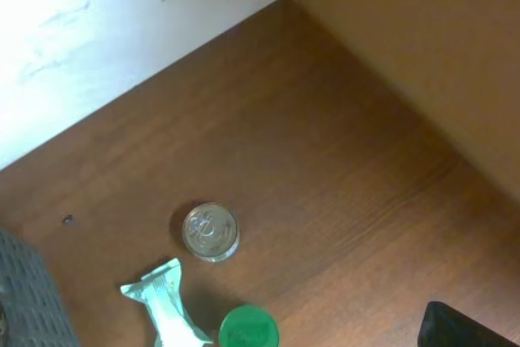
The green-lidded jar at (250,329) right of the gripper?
Yes
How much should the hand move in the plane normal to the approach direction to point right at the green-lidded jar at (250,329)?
Right by 3.4 centimeters and down by 26.2 centimeters
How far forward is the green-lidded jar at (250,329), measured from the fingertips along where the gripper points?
25.5 centimeters
